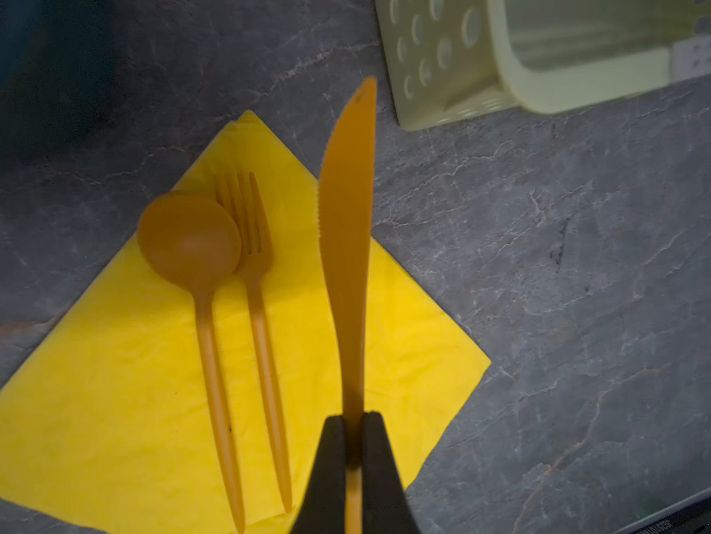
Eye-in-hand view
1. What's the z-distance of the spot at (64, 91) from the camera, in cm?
11.7
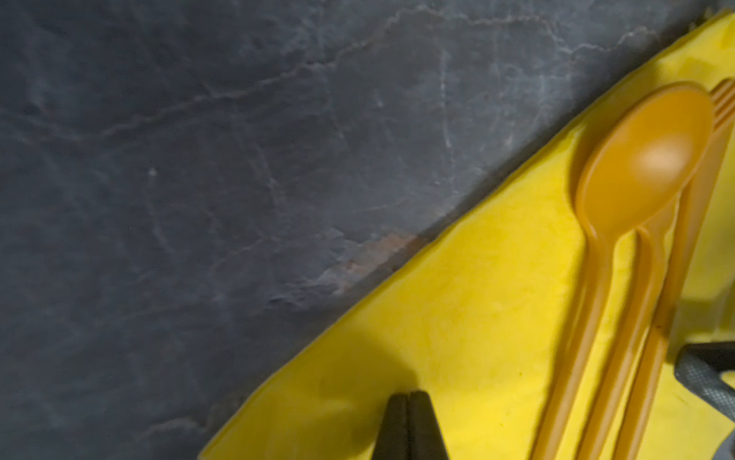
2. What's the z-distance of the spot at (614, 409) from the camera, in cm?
11.3
